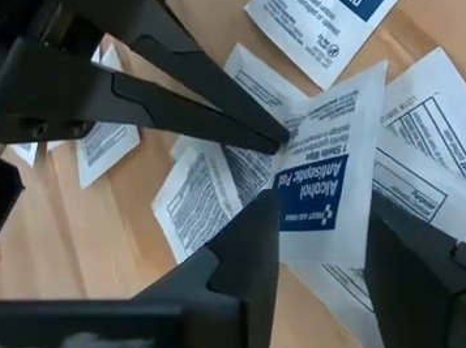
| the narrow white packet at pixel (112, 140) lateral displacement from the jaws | 8.8 cm left |
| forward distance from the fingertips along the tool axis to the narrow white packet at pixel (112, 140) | 8.2 cm |
